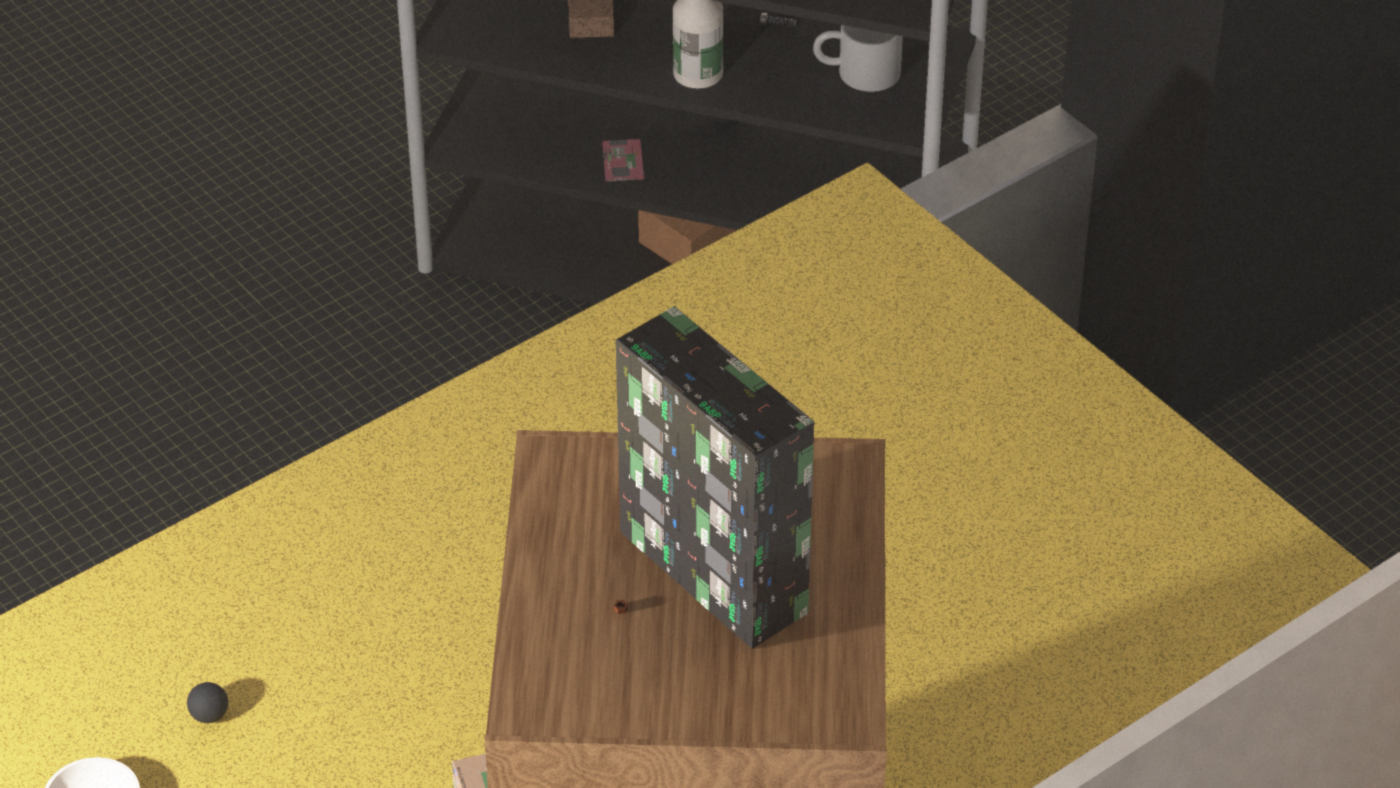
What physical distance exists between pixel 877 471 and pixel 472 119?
224.1cm

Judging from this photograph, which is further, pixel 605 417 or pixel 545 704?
pixel 605 417

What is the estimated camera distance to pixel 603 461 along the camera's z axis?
9.150 ft

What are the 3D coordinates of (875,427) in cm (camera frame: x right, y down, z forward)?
(18.3, 3.5, 358.7)

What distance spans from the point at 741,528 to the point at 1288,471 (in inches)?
90.19

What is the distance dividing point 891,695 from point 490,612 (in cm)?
40.7

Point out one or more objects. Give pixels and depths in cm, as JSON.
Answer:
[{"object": "box", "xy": [714, 475], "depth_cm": 256.0}]

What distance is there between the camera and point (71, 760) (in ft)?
10.732

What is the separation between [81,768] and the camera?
127.29 inches

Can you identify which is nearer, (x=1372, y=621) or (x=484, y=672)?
(x=1372, y=621)

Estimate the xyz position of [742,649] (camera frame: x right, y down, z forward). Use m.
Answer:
(0.033, 0.196, 2.646)

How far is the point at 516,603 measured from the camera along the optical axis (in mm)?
2680

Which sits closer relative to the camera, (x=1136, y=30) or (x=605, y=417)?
(x=605, y=417)

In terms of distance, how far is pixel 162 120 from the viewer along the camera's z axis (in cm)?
525.2

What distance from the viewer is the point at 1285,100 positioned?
4.461 meters

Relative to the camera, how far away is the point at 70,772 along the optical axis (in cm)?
322.9

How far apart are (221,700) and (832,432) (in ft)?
2.334

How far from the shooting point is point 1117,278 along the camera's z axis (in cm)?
469.9
